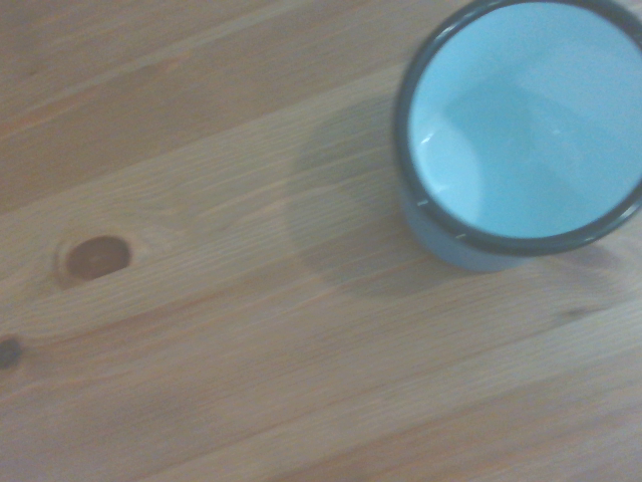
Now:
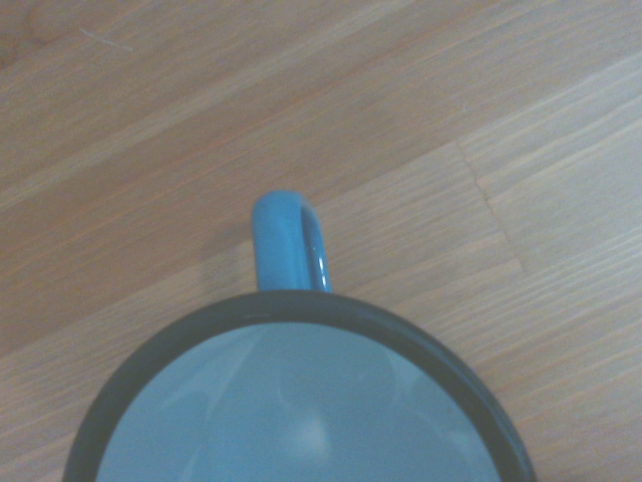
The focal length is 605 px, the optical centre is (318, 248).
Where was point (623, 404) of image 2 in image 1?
out of view
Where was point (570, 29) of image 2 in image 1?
out of view
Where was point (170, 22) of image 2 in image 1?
out of view
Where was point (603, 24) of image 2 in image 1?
out of view
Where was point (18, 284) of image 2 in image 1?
[237, 85]
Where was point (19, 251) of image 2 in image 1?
[239, 63]
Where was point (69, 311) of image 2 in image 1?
[273, 104]
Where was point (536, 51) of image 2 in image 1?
out of view
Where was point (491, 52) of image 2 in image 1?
out of view
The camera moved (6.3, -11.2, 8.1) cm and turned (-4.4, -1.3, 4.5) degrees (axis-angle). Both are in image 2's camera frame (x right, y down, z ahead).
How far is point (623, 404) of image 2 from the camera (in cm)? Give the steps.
Match in image 1: out of view, so can't triangulate
Estimated depth ≈ 18.3 cm
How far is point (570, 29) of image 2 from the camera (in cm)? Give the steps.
Match in image 1: out of view, so can't triangulate
Estimated depth ≈ 19.4 cm
